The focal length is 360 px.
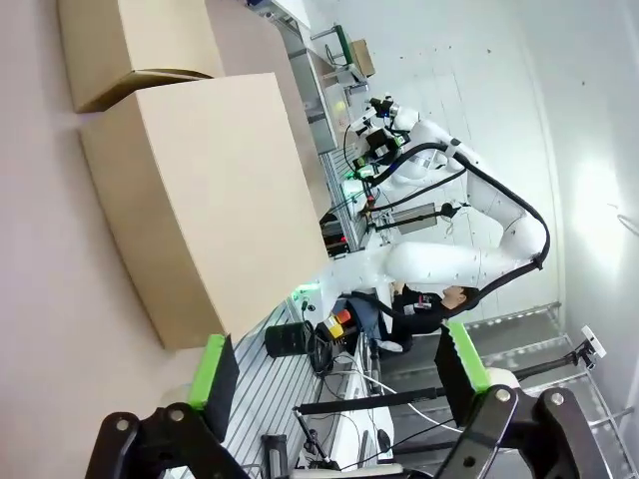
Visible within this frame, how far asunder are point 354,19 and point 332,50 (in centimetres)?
130.7

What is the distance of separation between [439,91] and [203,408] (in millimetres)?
3544

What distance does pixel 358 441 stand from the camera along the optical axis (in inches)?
36.60

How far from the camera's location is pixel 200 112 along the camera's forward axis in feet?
1.041

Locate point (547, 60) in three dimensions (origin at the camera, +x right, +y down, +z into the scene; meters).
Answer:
(1.980, -1.602, 2.407)

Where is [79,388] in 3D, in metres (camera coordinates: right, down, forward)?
(-0.199, 0.119, 0.237)

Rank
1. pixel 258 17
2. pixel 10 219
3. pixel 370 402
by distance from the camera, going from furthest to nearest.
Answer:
pixel 258 17 → pixel 370 402 → pixel 10 219

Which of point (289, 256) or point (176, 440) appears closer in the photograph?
point (176, 440)

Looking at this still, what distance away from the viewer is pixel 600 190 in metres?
2.181

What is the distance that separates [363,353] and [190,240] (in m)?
1.055

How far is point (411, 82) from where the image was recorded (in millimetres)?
3133

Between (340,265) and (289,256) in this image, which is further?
(340,265)

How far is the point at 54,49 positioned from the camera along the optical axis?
0.244 metres

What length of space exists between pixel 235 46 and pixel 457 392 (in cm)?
73.9

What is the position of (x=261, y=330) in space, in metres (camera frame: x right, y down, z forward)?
(-0.138, 0.203, 0.831)

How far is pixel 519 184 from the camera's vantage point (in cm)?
311.8

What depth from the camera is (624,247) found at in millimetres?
1969

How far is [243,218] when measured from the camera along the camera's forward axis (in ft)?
1.205

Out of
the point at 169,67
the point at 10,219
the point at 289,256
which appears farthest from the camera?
the point at 289,256

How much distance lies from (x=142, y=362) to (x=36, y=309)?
0.126 metres

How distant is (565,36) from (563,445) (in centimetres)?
312.6

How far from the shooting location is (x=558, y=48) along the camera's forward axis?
7.080 ft

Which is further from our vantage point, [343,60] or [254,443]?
[343,60]
